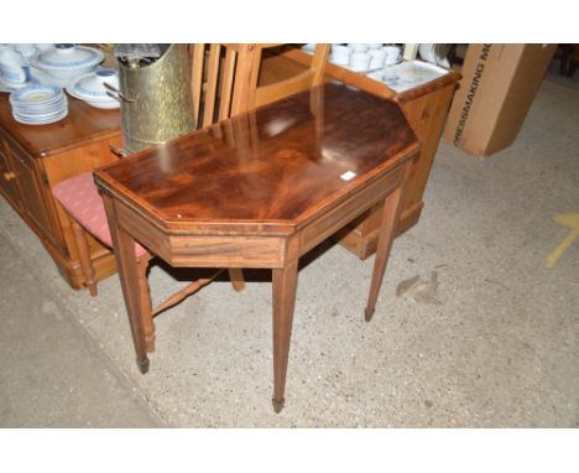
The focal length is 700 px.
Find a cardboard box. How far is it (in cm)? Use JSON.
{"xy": [495, 94], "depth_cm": 346.8}
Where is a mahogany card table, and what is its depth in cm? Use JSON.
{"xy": [261, 197], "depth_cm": 180.5}
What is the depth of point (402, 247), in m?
2.994
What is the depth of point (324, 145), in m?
2.012
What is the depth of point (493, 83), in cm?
344.6
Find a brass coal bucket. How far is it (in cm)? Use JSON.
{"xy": [156, 99], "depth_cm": 200.3}
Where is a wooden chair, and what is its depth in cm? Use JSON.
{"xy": [205, 114], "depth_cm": 227.5}
